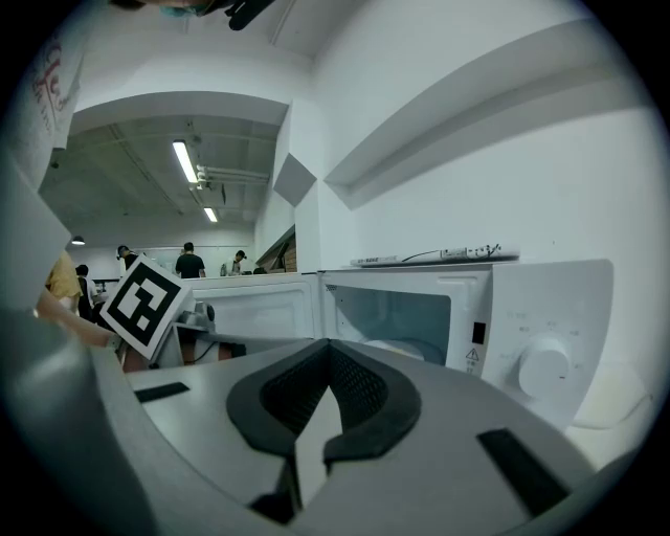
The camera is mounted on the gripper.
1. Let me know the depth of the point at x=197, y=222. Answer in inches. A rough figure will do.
Approx. 162 in
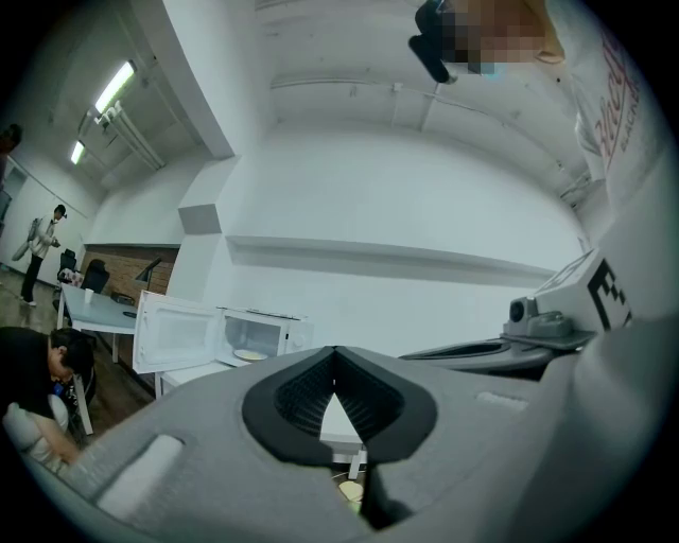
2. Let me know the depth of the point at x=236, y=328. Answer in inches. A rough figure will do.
Approx. 29 in
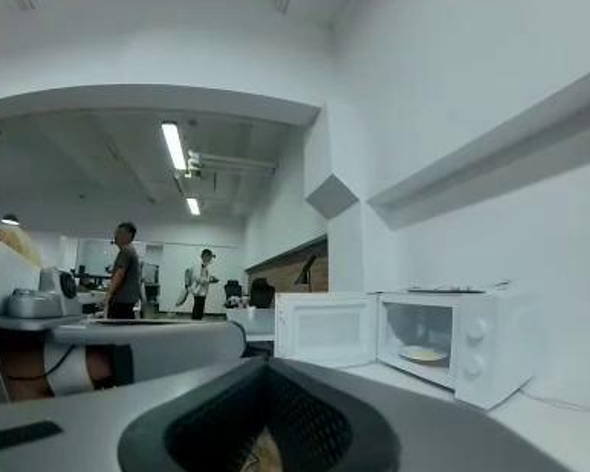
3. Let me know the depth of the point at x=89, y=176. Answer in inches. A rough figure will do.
Approx. 164 in
